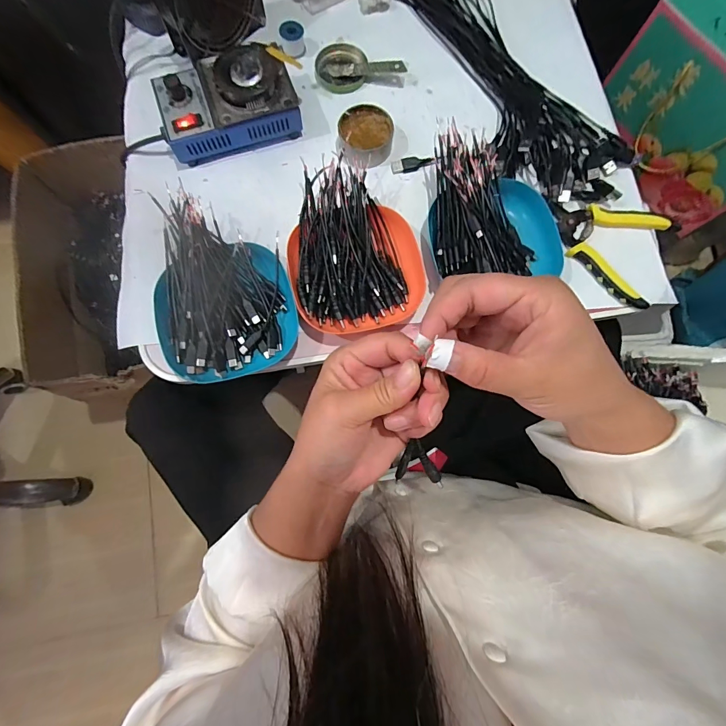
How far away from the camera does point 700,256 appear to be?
97.5 centimetres

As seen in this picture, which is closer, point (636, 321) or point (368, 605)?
point (368, 605)

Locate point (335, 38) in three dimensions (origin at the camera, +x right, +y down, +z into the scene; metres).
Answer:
(-0.036, -0.423, 0.497)

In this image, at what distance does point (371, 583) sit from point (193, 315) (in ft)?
0.968

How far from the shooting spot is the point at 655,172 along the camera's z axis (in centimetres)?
72.3

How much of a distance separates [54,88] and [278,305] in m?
0.675

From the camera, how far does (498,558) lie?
0.245 m

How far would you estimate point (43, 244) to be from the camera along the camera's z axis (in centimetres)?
71.1

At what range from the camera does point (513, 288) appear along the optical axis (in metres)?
0.198

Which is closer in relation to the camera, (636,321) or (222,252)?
(222,252)

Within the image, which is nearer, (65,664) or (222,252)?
(222,252)

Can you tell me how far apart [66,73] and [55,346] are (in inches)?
17.90

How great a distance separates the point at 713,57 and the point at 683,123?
9.5cm

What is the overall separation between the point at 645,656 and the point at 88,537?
1017 millimetres

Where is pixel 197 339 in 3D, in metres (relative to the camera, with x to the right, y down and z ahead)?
(-0.168, -0.024, 0.388)

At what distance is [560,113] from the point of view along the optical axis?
1.553ft

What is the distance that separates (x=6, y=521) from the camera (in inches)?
32.99

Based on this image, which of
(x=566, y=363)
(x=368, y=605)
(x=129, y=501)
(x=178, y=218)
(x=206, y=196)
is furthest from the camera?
(x=129, y=501)

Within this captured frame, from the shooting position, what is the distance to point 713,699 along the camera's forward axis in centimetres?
15.5

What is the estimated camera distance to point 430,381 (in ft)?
0.706

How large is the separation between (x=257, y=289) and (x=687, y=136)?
77.2cm

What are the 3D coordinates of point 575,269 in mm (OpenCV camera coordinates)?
(243, -107, 438)

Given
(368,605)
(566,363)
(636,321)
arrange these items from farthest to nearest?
(636,321)
(368,605)
(566,363)
